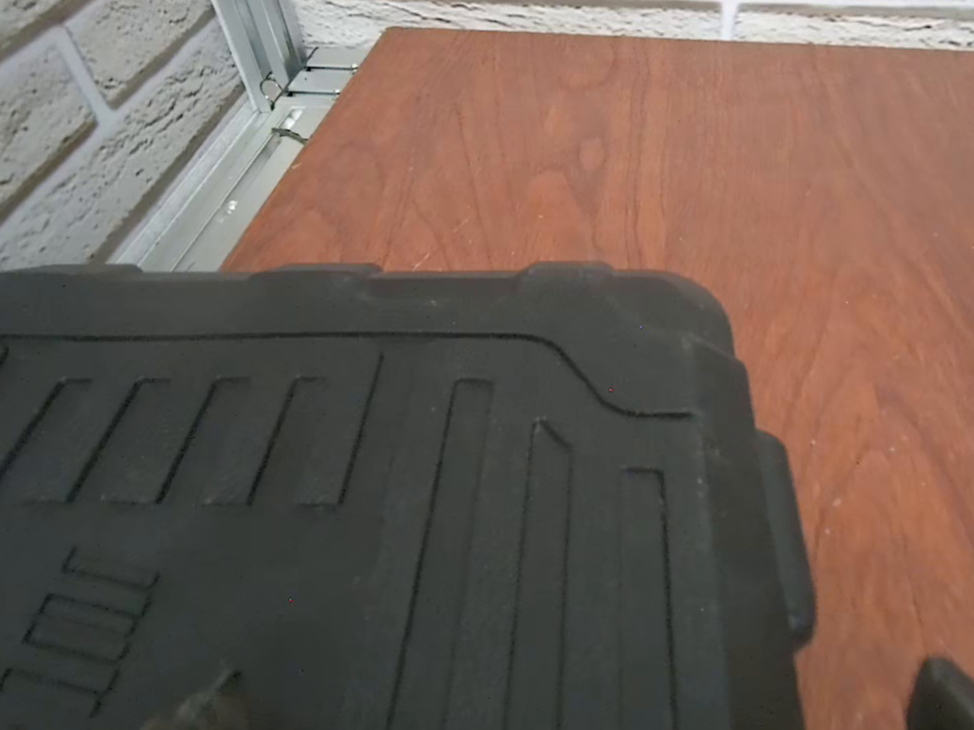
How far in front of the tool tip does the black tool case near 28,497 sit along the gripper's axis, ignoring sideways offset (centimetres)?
3.6 centimetres
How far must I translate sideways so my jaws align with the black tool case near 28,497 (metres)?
left: 0.107 metres
